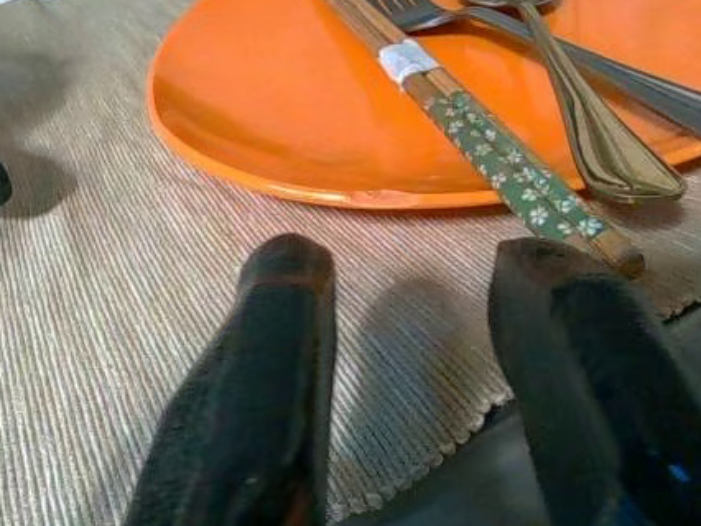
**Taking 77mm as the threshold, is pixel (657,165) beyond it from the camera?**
Yes.

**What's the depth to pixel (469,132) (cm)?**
Pixel (469,132) sits about 15.8cm away.

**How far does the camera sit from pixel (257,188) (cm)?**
15.9cm from the camera.

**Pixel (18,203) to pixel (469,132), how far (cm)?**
The distance is about 12.3cm.

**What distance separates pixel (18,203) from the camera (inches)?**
Roughly 7.2in from the viewpoint.

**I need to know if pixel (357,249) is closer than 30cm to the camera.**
Yes.

